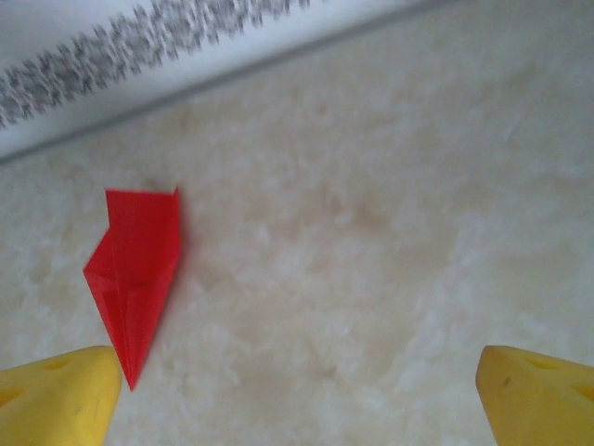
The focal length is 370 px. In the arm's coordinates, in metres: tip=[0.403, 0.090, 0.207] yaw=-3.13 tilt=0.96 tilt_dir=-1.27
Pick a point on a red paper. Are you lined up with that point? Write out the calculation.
Red paper: pixel (128, 271)
Spot straight below the gripper: (404, 389)
Error right in the image ≈ -0.243 m
Error up in the image ≈ 0.109 m
Image right, in the arm's axes = (cos(yaw), sin(yaw)) = (cos(-3.13), sin(-3.13)) = (-1.000, -0.012)
Image up, in the arm's axes = (-sin(yaw), cos(yaw)) = (0.012, -1.000)
Move = error right · image right + error up · image up = -0.243 · (-1.000, -0.012) + 0.109 · (0.012, -1.000) = (0.244, -0.106) m
New position = tip + move = (0.403, 0.090) + (0.244, -0.106) = (0.647, -0.016) m
Distance to move = √(0.244² + (-0.106)²) = 0.266 m
Lined up (within 0.02 m)? 0.266 ≥ 0.02, so no
